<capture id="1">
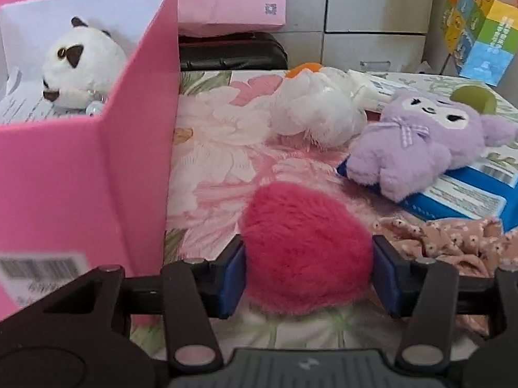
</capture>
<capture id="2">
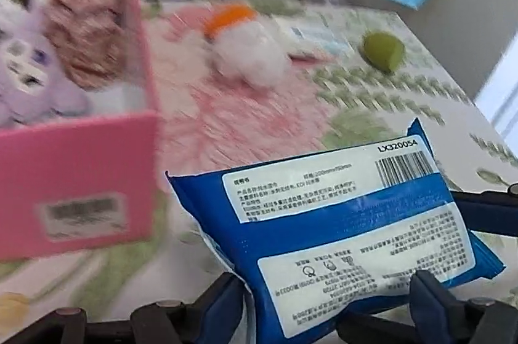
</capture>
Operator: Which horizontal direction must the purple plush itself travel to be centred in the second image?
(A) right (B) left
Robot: (A)
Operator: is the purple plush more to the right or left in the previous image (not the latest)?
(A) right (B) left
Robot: (A)
